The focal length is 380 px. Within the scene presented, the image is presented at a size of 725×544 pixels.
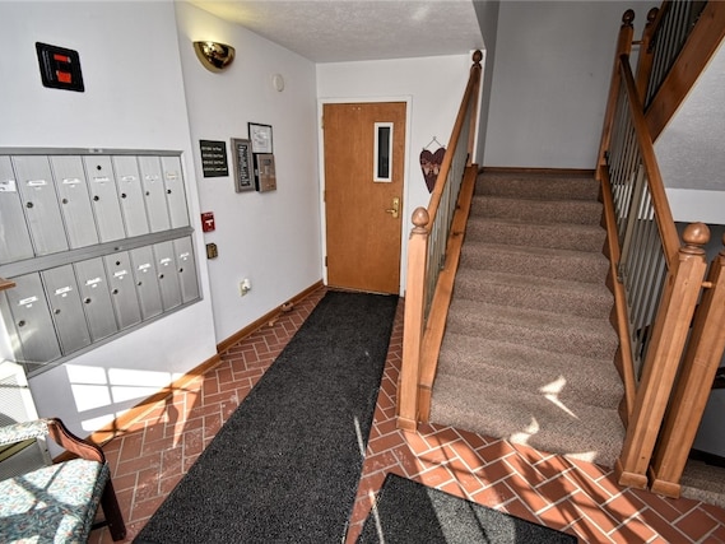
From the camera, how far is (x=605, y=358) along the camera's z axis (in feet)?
7.77

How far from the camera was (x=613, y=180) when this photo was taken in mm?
3044

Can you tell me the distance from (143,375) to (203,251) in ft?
2.97

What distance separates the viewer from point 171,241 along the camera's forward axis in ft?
8.32

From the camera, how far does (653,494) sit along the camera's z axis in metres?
1.84

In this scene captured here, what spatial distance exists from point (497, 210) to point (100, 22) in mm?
2888

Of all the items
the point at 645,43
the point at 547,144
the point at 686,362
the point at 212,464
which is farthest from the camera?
the point at 547,144

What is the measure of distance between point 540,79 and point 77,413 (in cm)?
486

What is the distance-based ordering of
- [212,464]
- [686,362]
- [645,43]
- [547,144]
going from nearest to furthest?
[686,362], [212,464], [645,43], [547,144]

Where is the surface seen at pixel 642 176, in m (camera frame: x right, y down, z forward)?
(1.70, -0.58, 2.23)

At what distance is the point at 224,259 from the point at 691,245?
9.75 feet

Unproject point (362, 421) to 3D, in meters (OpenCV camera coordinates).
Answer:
(0.00, 0.95, 2.42)

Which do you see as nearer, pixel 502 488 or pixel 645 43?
pixel 502 488

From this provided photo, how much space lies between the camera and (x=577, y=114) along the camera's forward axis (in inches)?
155

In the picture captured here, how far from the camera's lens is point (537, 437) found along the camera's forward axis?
2136mm

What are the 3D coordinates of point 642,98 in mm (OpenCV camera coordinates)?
(2169, -1339, 2834)

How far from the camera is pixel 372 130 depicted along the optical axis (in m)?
4.01

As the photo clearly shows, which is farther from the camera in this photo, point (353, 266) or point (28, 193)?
point (353, 266)

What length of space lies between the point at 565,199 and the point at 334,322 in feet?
7.91

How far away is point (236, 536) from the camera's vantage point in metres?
1.71

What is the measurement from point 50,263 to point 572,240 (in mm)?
3322

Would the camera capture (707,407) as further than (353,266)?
No

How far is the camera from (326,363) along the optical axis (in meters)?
3.06
